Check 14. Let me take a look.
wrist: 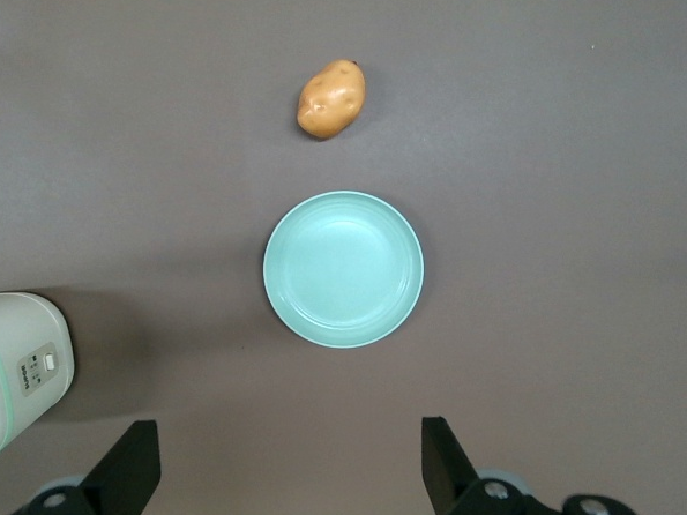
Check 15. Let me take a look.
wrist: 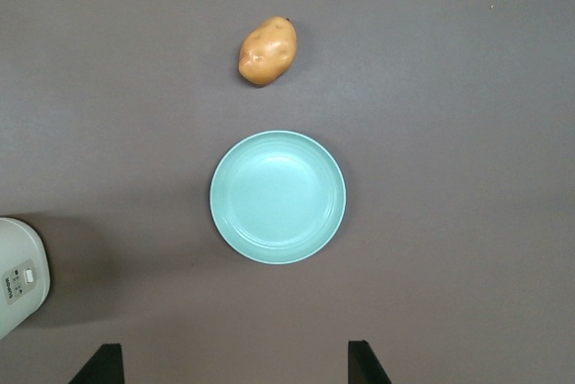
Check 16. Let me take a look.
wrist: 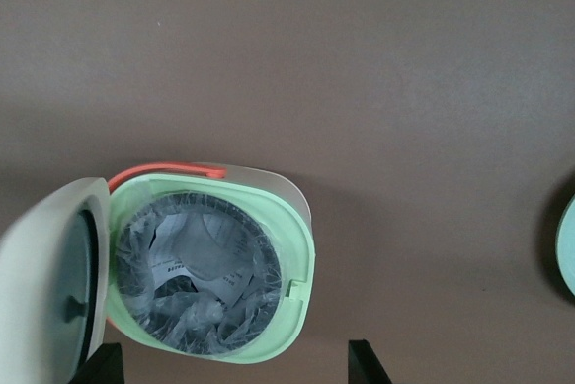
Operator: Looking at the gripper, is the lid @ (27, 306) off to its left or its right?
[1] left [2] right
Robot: 1
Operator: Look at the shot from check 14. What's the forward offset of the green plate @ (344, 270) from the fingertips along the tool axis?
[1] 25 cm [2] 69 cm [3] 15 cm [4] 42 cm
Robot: 4
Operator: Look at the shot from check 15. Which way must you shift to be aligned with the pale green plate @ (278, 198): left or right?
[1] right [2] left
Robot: 1
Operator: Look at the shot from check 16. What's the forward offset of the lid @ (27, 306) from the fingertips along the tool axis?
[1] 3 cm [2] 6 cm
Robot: 2
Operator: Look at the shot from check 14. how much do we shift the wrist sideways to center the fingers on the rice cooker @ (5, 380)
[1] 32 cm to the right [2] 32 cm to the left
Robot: 2
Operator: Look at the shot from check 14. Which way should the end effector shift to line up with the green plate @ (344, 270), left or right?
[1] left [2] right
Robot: 2
